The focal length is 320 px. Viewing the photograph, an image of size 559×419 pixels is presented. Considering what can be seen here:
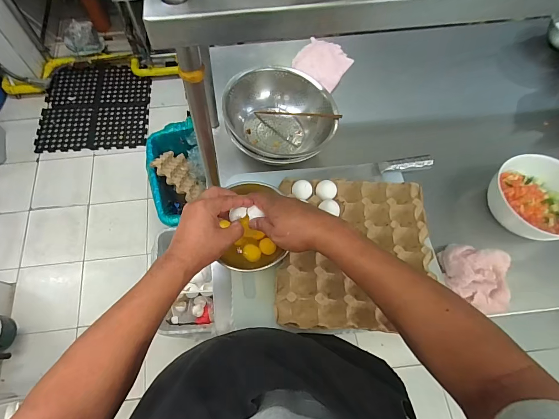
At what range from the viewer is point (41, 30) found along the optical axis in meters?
1.77

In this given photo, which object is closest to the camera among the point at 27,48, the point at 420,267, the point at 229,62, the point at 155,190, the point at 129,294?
the point at 129,294

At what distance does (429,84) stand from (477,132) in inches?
11.42

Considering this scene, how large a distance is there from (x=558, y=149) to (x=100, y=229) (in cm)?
174.5

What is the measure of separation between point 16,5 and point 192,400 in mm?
2211

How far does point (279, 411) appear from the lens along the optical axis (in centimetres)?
24.1

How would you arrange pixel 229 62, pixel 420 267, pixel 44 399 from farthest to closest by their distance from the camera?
1. pixel 229 62
2. pixel 420 267
3. pixel 44 399

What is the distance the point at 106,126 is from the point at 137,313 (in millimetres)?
1718

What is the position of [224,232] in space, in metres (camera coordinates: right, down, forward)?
(-0.083, 0.034, 0.471)

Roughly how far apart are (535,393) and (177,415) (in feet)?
1.02

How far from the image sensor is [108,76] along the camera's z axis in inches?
74.17

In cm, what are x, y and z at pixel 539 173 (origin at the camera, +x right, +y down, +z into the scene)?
(57.9, -8.1, 79.7)

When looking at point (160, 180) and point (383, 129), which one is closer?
point (383, 129)

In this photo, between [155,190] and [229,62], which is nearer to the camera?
[229,62]

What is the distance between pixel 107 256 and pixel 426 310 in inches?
58.69

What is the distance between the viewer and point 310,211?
1.525ft

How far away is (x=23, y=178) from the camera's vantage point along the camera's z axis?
158.7cm

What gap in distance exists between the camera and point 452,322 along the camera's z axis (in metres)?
0.35

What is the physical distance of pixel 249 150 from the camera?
2.213 feet

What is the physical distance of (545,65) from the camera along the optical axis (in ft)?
3.25

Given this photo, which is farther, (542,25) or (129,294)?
(542,25)

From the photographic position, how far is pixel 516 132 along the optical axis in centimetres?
85.5

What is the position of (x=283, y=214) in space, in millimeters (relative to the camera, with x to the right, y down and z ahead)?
(4, 7, 468)
